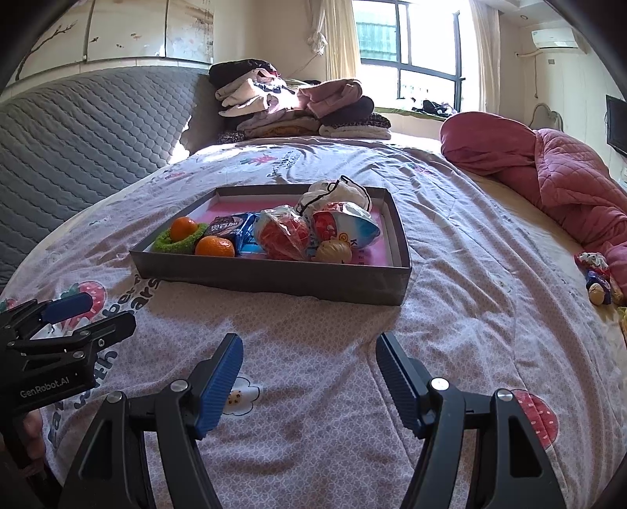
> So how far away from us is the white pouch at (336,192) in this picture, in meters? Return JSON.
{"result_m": 0.252}
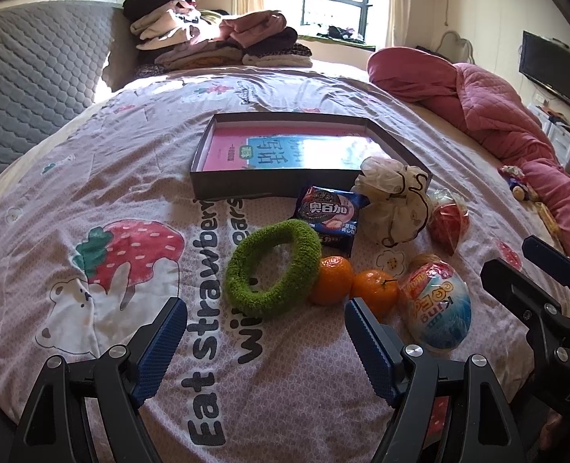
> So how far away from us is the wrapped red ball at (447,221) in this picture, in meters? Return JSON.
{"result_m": 0.209}
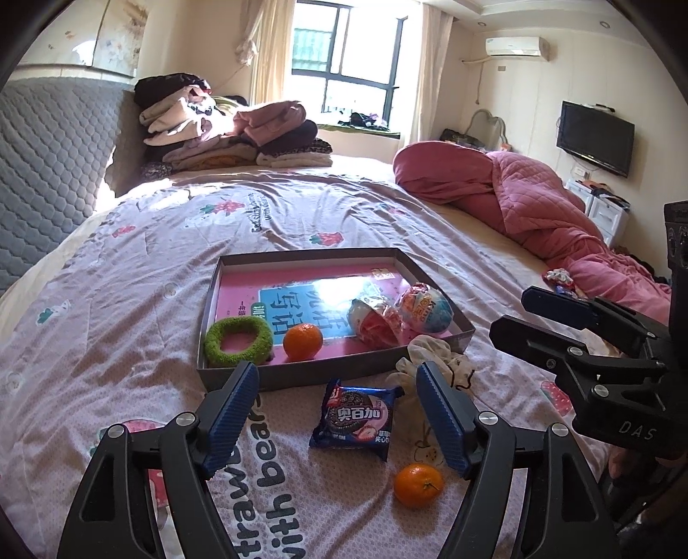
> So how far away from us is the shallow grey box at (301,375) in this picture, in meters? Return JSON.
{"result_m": 0.234}
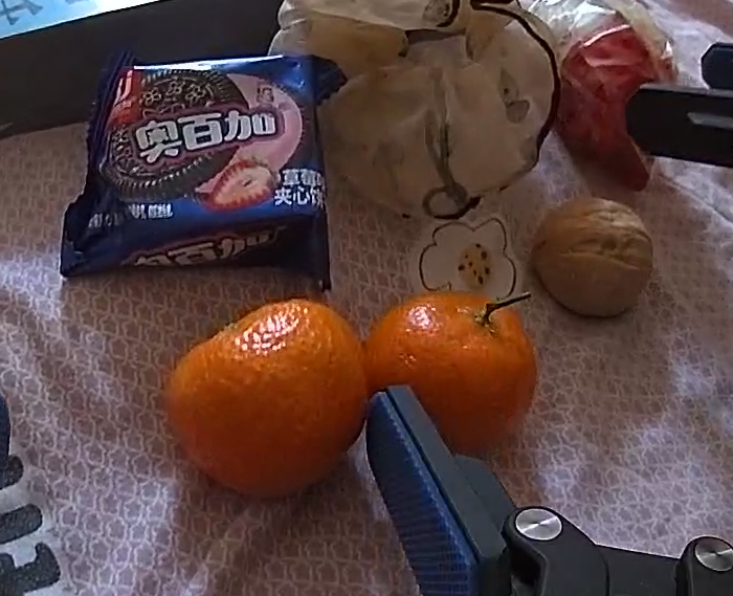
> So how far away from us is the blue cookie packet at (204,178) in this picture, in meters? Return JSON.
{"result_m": 0.142}
